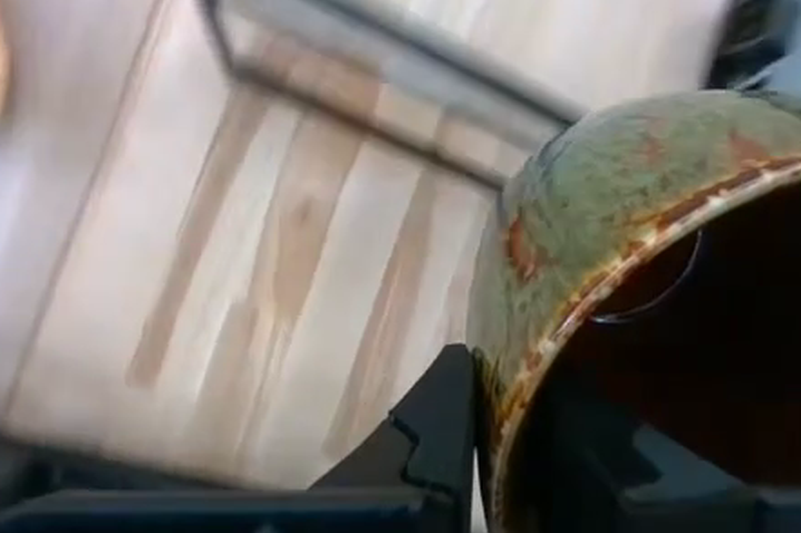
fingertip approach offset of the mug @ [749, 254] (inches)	2.1
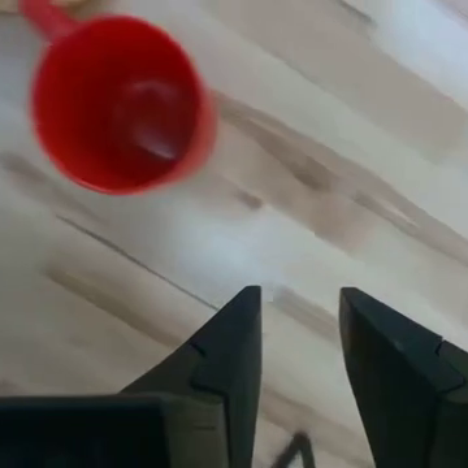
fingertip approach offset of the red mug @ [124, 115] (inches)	8.0
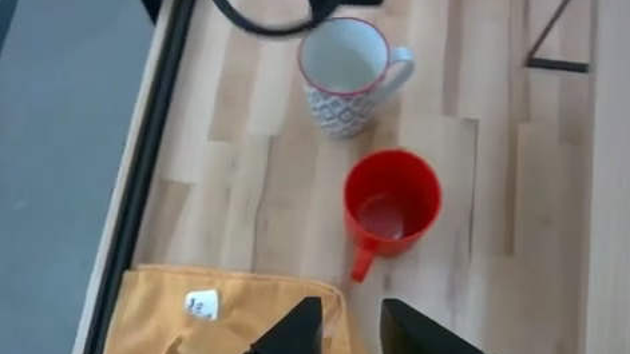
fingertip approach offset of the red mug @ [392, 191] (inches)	13.7
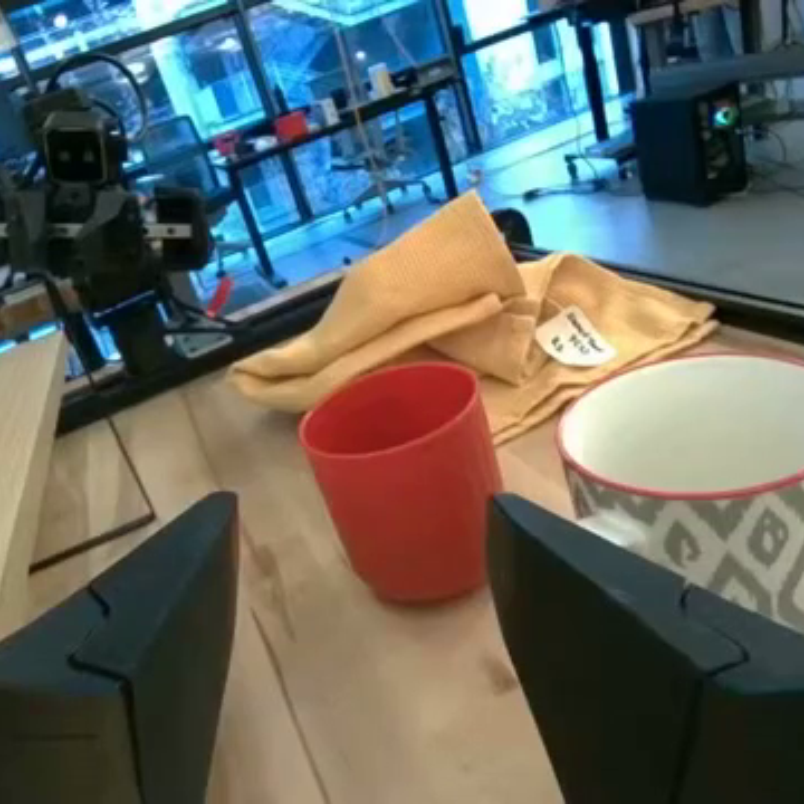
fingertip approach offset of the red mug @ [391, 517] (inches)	7.1
